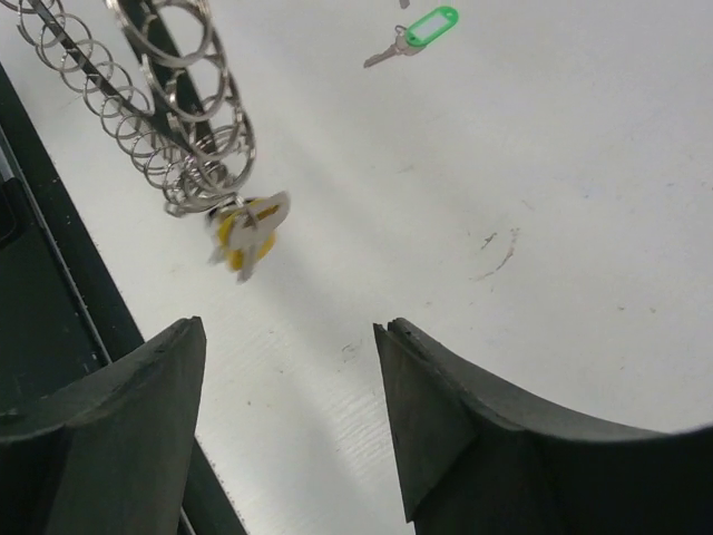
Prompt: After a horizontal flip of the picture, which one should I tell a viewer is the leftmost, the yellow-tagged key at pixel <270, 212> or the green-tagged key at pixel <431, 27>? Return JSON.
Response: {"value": "the green-tagged key"}

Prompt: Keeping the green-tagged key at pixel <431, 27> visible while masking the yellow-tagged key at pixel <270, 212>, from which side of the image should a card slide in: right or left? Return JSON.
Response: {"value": "left"}

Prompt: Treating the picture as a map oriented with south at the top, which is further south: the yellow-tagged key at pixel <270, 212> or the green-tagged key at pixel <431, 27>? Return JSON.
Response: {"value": "the green-tagged key"}

